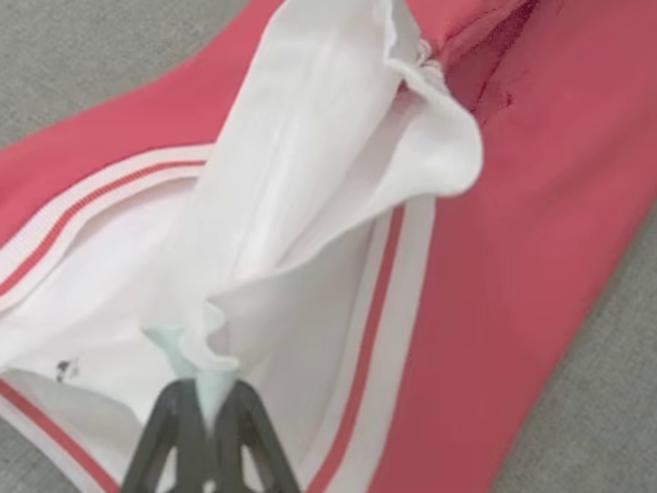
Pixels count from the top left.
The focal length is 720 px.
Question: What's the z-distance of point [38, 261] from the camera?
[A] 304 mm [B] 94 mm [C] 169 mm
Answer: C

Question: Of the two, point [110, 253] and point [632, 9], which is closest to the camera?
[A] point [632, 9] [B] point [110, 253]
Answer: B

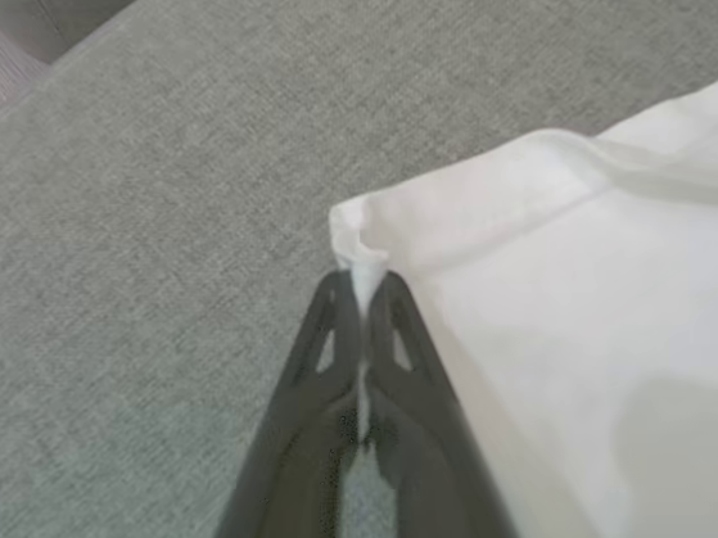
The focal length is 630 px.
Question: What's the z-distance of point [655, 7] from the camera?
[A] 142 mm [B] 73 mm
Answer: A

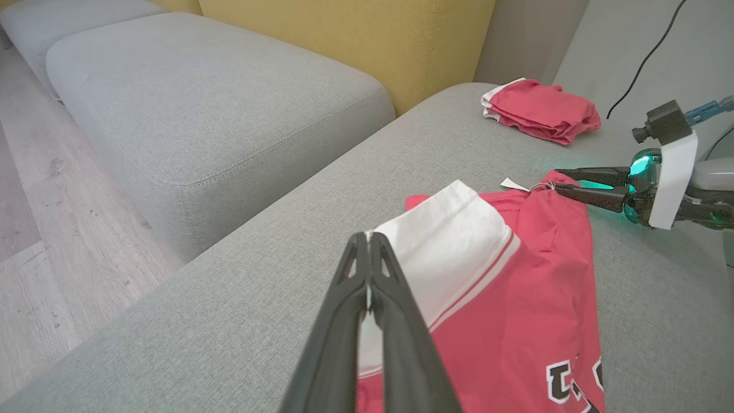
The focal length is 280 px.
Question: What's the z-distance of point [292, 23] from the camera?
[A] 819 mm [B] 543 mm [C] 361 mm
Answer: A

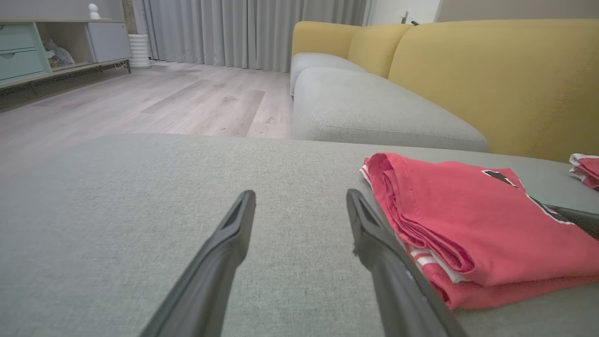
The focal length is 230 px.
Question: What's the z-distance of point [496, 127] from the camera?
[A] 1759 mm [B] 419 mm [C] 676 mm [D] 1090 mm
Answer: C

